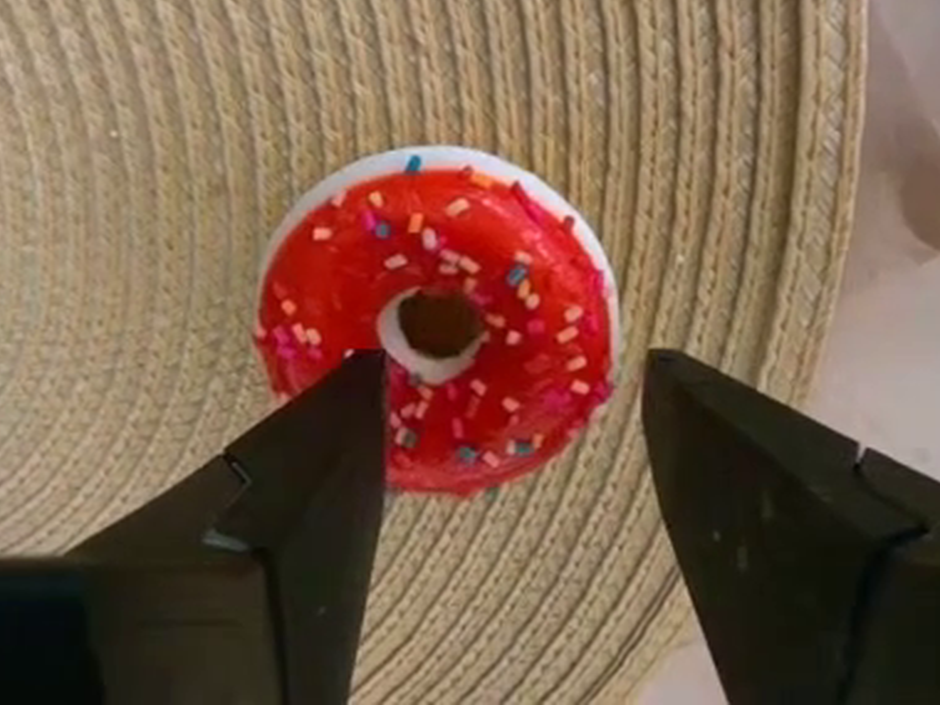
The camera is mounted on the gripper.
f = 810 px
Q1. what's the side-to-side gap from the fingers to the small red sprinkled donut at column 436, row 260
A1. 1.3 cm to the left

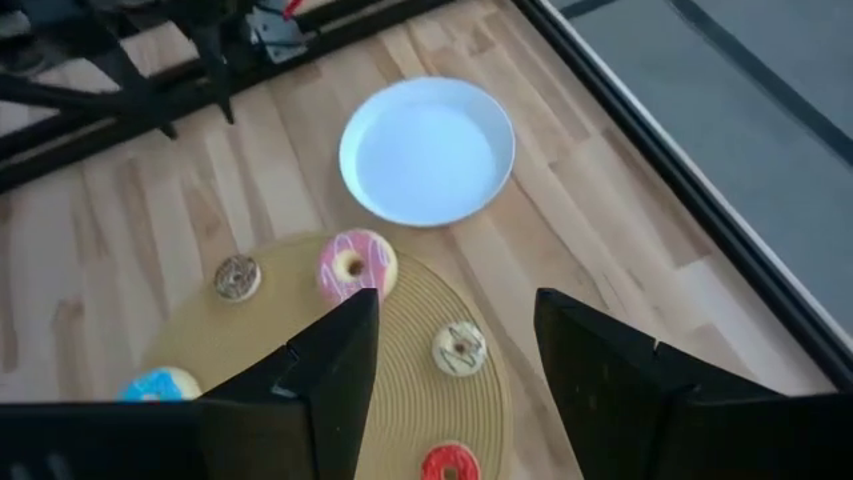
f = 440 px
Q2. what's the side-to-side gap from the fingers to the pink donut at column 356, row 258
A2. 8.0 cm to the left

